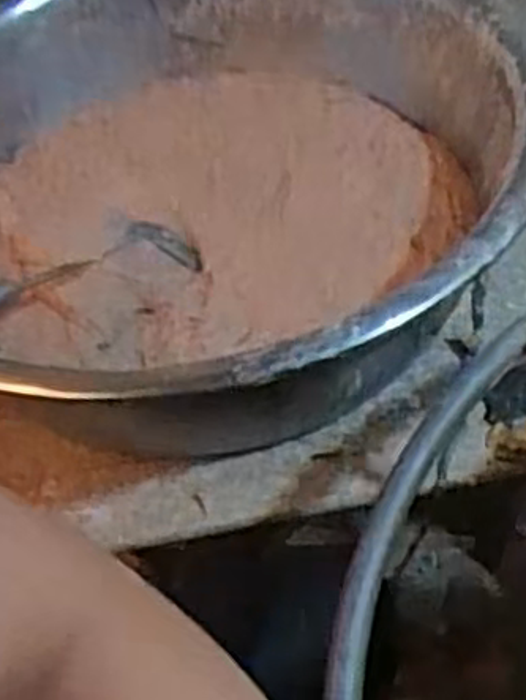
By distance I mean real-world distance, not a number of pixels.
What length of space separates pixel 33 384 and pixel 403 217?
0.398 metres

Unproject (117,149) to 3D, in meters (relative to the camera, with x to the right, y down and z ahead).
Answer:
(-0.140, -0.195, 1.060)

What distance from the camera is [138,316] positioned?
0.931 m

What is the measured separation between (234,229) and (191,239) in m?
0.040

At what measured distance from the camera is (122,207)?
39.72 inches

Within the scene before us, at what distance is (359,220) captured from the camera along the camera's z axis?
968 millimetres

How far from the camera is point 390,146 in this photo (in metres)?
1.029

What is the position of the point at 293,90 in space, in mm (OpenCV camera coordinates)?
(34, -272, 1131)

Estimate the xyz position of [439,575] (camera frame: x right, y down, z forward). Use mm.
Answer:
(257, 329, 1492)

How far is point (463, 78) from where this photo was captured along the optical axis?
99.8cm

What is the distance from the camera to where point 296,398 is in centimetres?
81.1

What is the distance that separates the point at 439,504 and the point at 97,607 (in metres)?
1.195

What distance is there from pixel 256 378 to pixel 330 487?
0.179 m

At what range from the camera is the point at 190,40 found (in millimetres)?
1151

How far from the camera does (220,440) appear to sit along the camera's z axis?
0.843 metres

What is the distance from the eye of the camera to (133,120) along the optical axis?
3.650 ft
